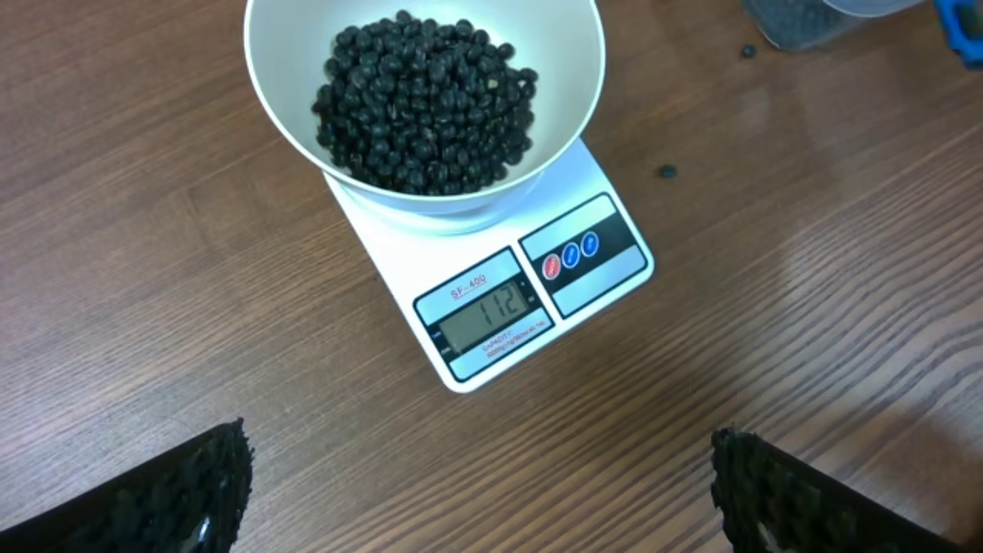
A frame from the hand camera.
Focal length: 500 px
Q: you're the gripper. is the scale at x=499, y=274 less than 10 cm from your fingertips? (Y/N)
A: N
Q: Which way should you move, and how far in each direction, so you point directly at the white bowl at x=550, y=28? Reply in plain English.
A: Needs 3.2 cm right and 7.5 cm up to point at the white bowl.
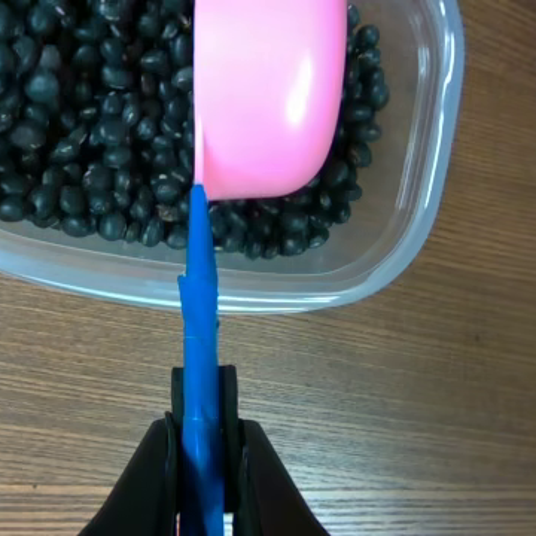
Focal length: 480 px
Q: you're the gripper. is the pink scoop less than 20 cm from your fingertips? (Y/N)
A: Y
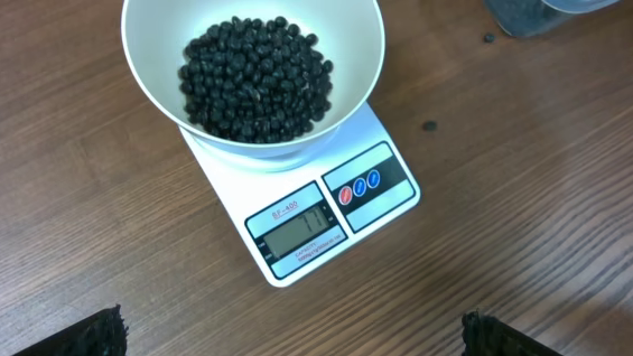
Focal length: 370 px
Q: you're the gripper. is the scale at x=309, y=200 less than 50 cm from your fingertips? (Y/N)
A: Y
